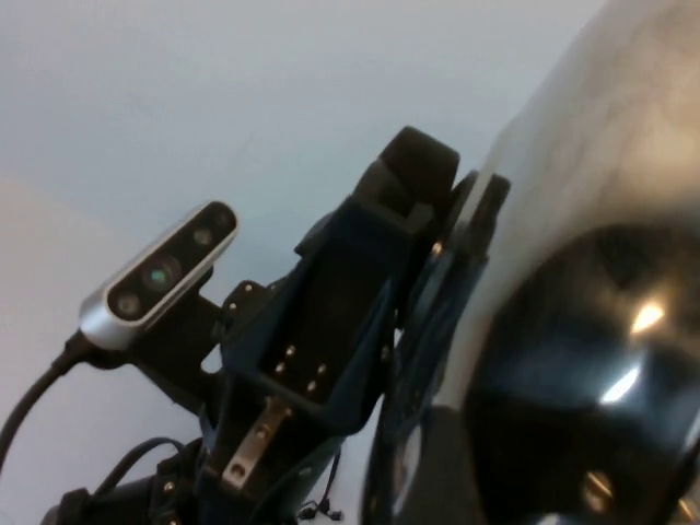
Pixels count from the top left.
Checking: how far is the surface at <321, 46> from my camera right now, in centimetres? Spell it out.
Sixty-one centimetres
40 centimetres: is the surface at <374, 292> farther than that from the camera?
No
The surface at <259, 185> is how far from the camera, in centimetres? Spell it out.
Sixty-four centimetres
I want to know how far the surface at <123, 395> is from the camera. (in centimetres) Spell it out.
Sixty-four centimetres
